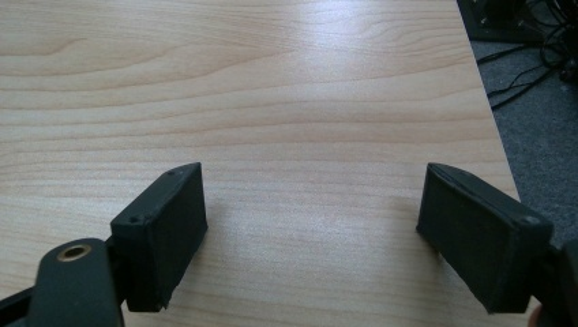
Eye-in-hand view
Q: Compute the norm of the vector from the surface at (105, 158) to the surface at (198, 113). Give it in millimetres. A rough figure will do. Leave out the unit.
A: 40
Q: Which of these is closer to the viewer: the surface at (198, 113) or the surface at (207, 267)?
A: surface at (207, 267)
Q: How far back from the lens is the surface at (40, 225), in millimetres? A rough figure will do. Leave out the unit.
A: 104
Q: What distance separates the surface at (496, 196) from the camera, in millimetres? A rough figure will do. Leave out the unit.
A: 69
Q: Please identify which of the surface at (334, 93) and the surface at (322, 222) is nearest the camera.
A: surface at (322, 222)
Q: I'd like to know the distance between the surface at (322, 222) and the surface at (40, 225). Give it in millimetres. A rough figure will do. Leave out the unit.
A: 100
